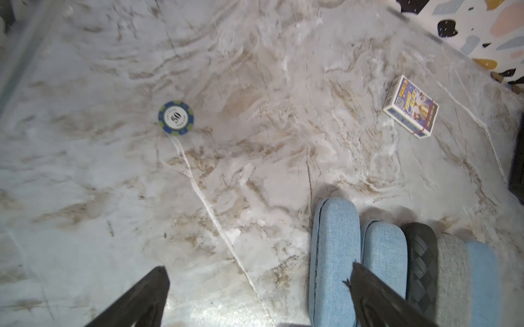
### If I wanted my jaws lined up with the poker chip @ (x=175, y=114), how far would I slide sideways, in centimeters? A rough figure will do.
Left 10 cm

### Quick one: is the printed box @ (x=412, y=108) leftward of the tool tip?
No

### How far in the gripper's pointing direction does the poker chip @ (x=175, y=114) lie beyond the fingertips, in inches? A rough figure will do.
6 in

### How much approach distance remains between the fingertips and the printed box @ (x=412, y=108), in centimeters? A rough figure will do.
24 cm

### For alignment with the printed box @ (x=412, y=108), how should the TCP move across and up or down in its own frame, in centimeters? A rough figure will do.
Right 25 cm, up 4 cm

